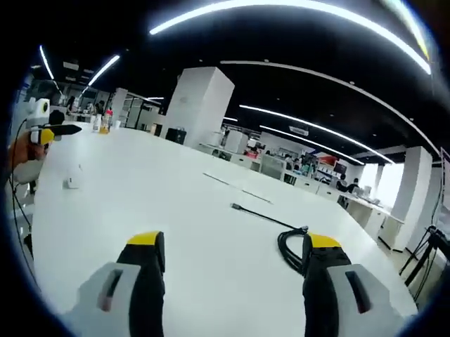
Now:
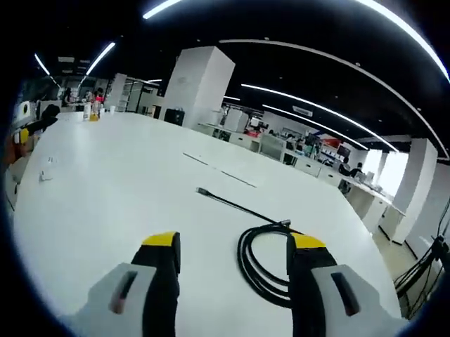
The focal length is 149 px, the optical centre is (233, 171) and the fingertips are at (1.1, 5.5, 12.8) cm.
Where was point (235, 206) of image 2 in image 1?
[264, 218]
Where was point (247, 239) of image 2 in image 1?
[282, 242]
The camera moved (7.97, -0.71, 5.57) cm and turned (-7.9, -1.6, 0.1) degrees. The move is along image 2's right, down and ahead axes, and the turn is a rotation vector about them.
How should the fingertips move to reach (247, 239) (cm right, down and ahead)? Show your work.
Same point in image 1: (282, 242)
Lens distortion: too large to triangulate
Estimated depth ≈ 20.6 cm
Right of the camera ≈ 2.2 cm
Down from the camera ≈ 10.3 cm
Offset = (right, down, depth) − fingertips = (2.2, 10.3, 20.6) − (1.1, 5.5, 12.8) = (1.1, 4.8, 7.8) cm
Would closing now pinch that exact spot? no
